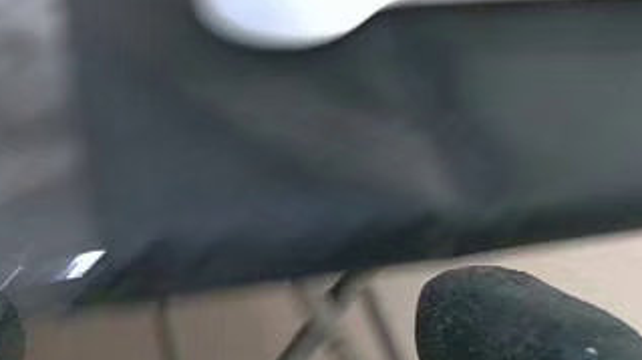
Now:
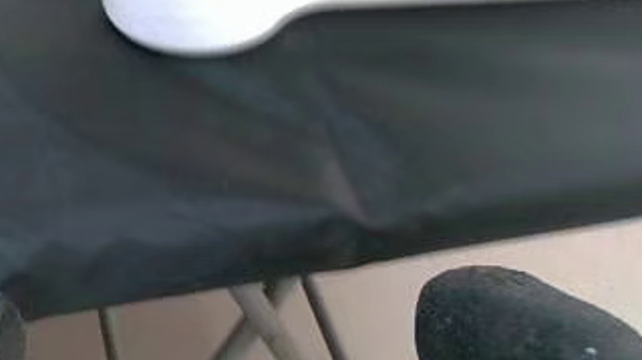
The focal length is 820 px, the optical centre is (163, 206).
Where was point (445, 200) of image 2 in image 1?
[540, 197]
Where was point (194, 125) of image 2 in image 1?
[295, 126]
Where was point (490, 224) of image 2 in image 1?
[582, 220]
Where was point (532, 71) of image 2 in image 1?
[620, 76]
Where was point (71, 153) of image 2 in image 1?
[181, 151]
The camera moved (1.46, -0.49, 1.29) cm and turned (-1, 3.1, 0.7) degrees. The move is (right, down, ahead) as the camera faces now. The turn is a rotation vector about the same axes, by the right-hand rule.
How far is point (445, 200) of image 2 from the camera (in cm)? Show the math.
Same point in image 1: (540, 197)
Lens distortion: small
With the camera's turn undone = (540, 197) rotated by (1, -3.1, -0.7) degrees = (487, 179)
Shift in x = 487 - 445 = 42 px
Pixels from centre = 487 - 163 = 324 px
Depth = (focal length * move right - pixels from centre * move ahead) / shift = (820 * 1.46 - 324 * 1.29) / 42 = (1197.2 - 417.96) / 42 = 779.24 / 42 = 18.6 cm
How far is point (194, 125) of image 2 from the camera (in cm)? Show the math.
Same point in image 1: (295, 126)
Lens distortion: small
With the camera's turn undone = (295, 126) rotated by (1, -3.1, -0.7) degrees = (249, 111)
Shift in x = 249 - 194 = 55 px
Pixels from centre = 249 - 163 = 86 px
Depth = (focal length * move right - pixels from centre * move ahead) / shift = (820 * 1.46 - 86 * 1.29) / 55 = (1197.2 - 110.94) / 55 = 1086.26 / 55 = 19.8 cm
